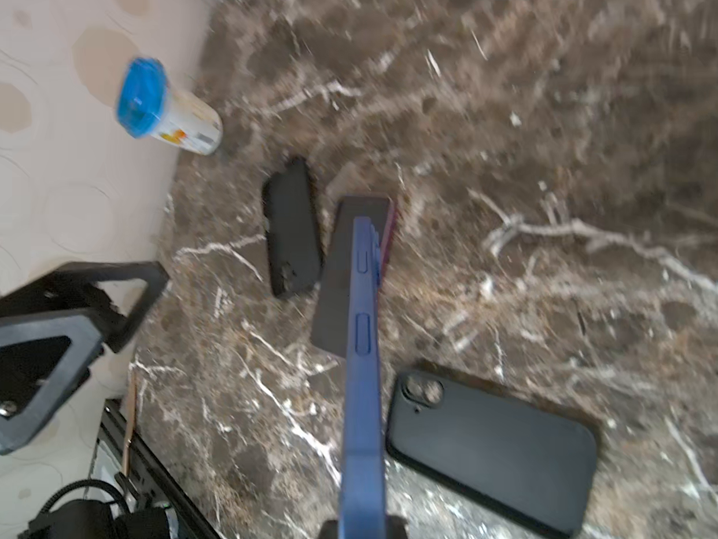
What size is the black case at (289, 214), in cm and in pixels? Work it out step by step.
Real span ~ 14.6 cm
Endpoints: (285, 167), (298, 293)
Apparent span = sqrt((298 - 285)**2 + (293 - 167)**2) = 127 px
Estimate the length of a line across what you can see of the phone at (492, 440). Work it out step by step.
Real span ~ 7.5 cm
Endpoints: (471, 499), (508, 397)
Apparent span = sqrt((508 - 471)**2 + (499 - 397)**2) = 109 px
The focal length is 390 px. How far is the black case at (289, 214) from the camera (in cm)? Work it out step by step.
Distance from the camera = focal length * real span / apparent span = 390 * 14.6 / 127 = 44.8 cm
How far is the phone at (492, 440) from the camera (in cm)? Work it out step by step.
Distance from the camera = focal length * real span / apparent span = 390 * 7.5 / 109 = 26.8 cm
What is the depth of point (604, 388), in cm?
24.0
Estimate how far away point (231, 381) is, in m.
0.483
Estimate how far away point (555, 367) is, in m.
0.258
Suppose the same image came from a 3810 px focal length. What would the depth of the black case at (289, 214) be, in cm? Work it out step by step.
Distance from the camera = focal length * real span / apparent span = 3810 * 14.6 / 127 = 438.0 cm
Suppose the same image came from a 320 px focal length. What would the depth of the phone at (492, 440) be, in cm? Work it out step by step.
Distance from the camera = focal length * real span / apparent span = 320 * 7.5 / 109 = 22.0 cm
